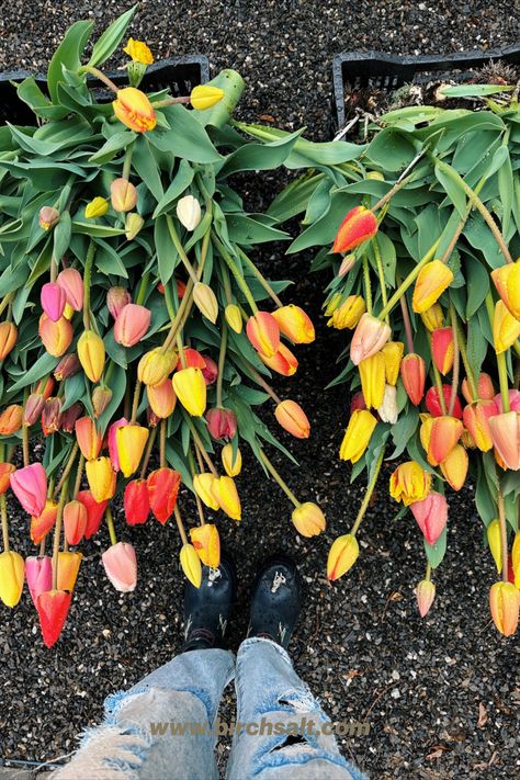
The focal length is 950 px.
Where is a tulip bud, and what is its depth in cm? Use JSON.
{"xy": [355, 229], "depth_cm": 108.8}
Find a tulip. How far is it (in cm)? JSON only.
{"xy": [373, 380], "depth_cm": 114.3}
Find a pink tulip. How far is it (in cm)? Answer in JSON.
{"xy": [31, 487], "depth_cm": 114.9}
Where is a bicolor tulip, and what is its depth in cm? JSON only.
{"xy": [162, 493], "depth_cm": 118.1}
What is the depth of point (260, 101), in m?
1.686
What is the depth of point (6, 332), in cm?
117.6
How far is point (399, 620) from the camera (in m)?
1.733
